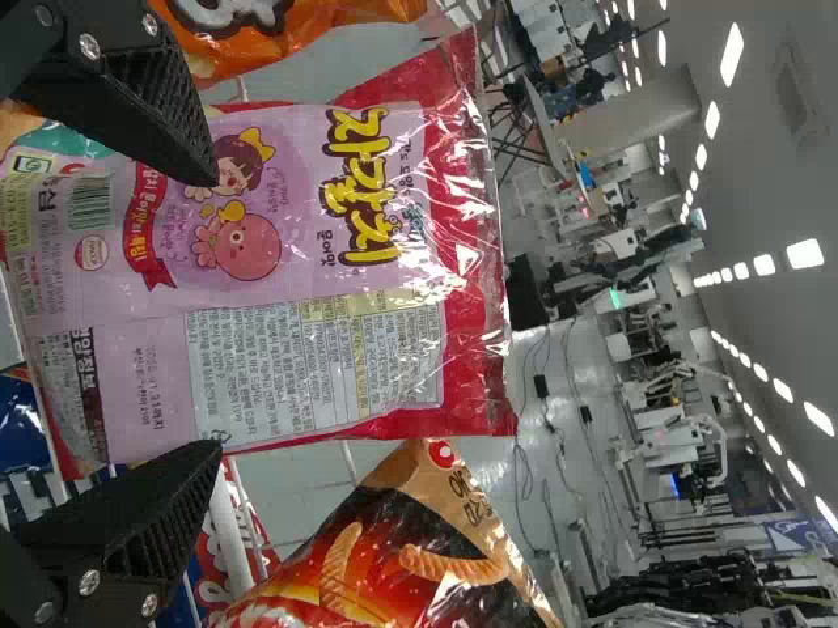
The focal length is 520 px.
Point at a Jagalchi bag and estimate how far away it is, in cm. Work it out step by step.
Pixel: (293, 280)
Edges: (9, 281), (500, 231)
Size in the image = √((500 - 9)² + (281 - 231)²) = 494 px
True size ≈ 20.8 cm
Distance = focal length × true size / size in the image = 520 × 20.8 / 494 = 21.9 cm
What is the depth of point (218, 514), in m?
0.305
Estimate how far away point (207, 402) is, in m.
0.206
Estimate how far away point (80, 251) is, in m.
0.205
